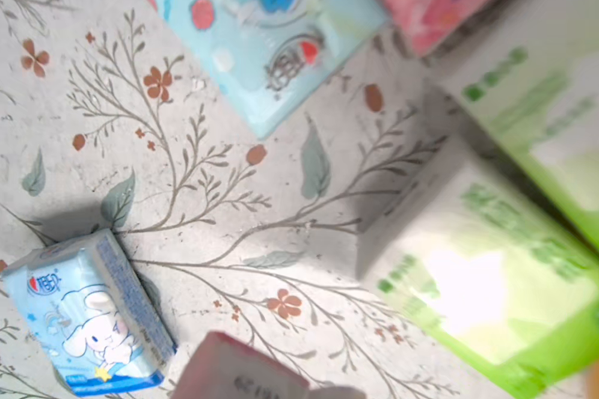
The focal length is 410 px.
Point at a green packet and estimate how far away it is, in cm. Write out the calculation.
Location: (466, 258)
Edges: (451, 350), (555, 222)
Apparent span = sqrt((555 - 451)^2 + (350 - 222)^2) = 165 px
True span ≈ 5.2 cm
Distance from the camera = focal length * true span / apparent span = 410 * 5.2 / 165 = 12.9 cm
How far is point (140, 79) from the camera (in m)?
0.17
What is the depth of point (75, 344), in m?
0.19
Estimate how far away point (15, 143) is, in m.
0.20
